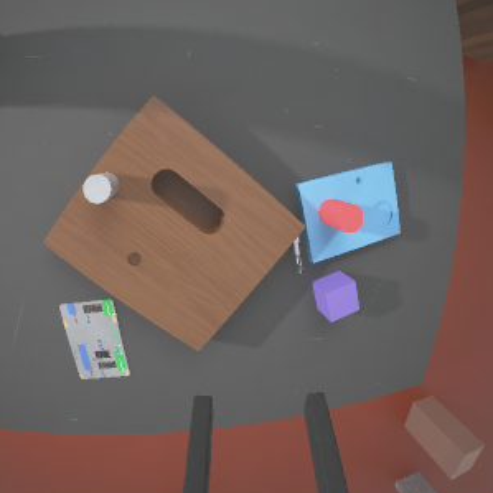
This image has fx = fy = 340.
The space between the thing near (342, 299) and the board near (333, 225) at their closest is 2 centimetres.
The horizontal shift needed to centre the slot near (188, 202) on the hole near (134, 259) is 6 centimetres.
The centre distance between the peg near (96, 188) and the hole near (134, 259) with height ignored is 6 centimetres.
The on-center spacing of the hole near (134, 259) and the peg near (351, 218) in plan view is 18 centimetres.
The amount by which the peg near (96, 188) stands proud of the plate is 4 centimetres.
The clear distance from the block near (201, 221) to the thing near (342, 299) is 6 centimetres.
